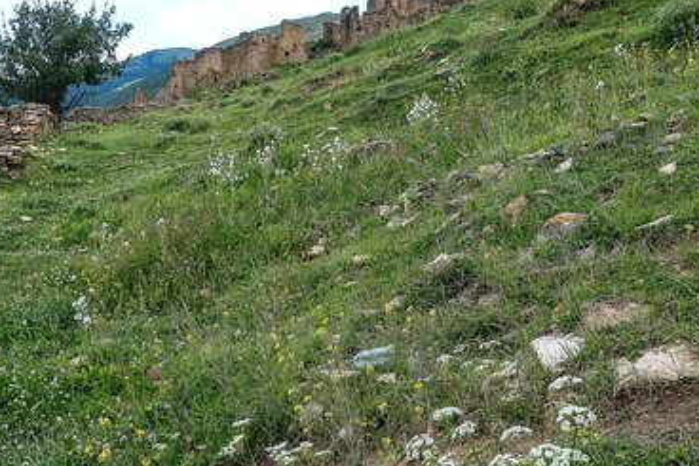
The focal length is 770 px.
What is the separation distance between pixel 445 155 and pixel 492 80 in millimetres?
3093

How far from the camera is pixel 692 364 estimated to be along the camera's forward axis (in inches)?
129

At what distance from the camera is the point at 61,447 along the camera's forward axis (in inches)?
172

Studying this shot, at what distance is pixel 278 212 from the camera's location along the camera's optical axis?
823 centimetres

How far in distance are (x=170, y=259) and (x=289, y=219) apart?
1.32 meters

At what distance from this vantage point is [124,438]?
14.2 feet

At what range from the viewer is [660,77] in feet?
26.4

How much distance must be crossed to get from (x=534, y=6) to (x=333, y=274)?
12209mm

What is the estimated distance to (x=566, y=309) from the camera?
4145 mm

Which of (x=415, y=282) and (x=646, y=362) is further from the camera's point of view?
(x=415, y=282)

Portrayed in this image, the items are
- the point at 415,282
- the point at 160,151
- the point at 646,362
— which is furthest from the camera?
the point at 160,151

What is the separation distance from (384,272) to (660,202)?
1.94 m

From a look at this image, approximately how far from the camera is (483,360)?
3.99 metres

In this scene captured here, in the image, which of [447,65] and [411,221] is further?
[447,65]

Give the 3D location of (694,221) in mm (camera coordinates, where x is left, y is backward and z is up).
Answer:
(-1985, -4616, 71)

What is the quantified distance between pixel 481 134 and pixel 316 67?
1615cm

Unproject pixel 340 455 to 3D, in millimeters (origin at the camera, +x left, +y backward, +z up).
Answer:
(43, -3606, -1014)

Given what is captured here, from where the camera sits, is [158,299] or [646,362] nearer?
[646,362]

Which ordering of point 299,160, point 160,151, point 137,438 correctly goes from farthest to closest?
point 160,151 → point 299,160 → point 137,438

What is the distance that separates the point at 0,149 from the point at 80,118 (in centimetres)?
1172

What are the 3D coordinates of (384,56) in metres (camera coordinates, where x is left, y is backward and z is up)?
(-0.85, -18.78, 4.31)

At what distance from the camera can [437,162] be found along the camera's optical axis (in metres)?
8.04

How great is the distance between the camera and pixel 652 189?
5.28 m
